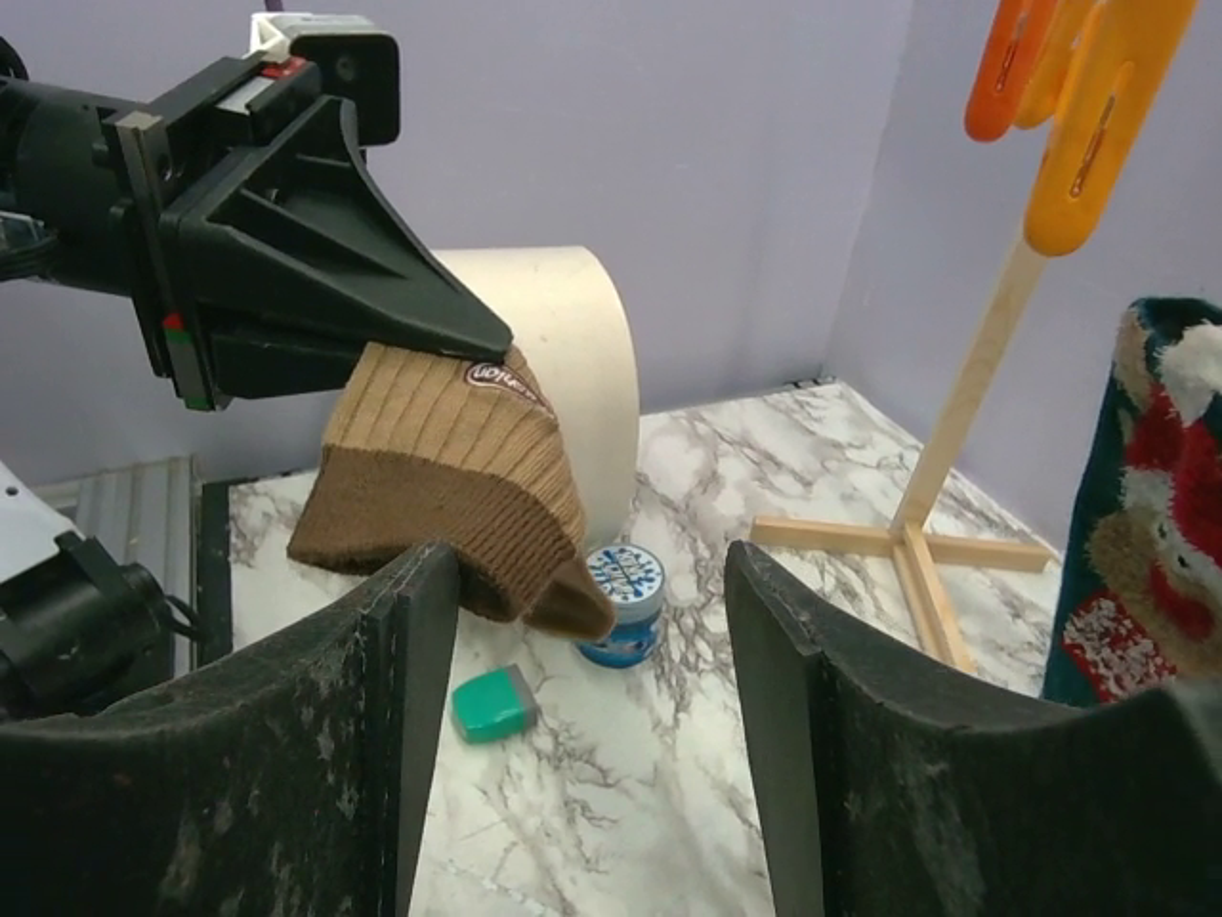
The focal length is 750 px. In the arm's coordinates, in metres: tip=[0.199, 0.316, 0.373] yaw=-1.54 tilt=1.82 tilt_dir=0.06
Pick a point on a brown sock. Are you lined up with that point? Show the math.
Brown sock: pixel (443, 449)
Spot straight below the gripper: below the picture
Error right in the picture ≈ -0.034 m
Error up in the picture ≈ 0.032 m
Picture right, in the arm's axes = (cos(yaw), sin(yaw)) = (cos(-1.54), sin(-1.54)) = (0.031, -1.000)
Picture up, in the arm's axes = (-sin(yaw), cos(yaw)) = (1.000, 0.031)
Move = error right · picture right + error up · picture up = -0.034 · (0.031, -1.000) + 0.032 · (1.000, 0.031) = (0.031, 0.035) m
Goal = tip + move = (0.199, 0.316) + (0.031, 0.035) = (0.230, 0.351) m
Distance to move = √(0.031² + 0.035²) = 0.047 m
Lined up (within 0.02 m)? 0.047 ≥ 0.02, so no
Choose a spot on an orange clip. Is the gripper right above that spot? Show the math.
Orange clip: pixel (1003, 96)
Spot straight below the gripper: below the picture
Error right in the picture ≈ 0.117 m
Error up in the picture ≈ 0.137 m
Picture right, in the arm's axes = (cos(yaw), sin(yaw)) = (cos(-1.54), sin(-1.54)) = (0.031, -1.000)
Picture up, in the arm's axes = (-sin(yaw), cos(yaw)) = (1.000, 0.031)
Move = error right · picture right + error up · picture up = 0.117 · (0.031, -1.000) + 0.137 · (1.000, 0.031) = (0.141, -0.113) m
Goal = tip + move = (0.199, 0.316) + (0.141, -0.113) = (0.340, 0.203) m
Distance to move = √(0.141² + (-0.113)²) = 0.181 m
Lined up (within 0.02 m)? 0.181 ≥ 0.02, so no
